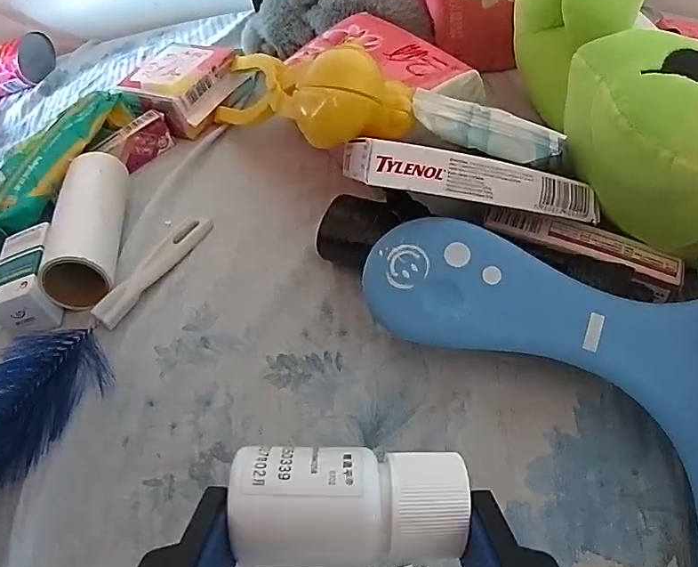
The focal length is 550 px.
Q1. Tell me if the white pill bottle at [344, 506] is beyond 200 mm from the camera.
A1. Nope.

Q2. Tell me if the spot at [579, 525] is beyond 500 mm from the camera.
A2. Nope.

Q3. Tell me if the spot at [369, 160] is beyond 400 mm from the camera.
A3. Nope.

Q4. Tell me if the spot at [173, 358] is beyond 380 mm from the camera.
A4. Nope.

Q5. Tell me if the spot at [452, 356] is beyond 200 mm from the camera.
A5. Yep.

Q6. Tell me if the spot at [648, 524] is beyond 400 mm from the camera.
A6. Nope.

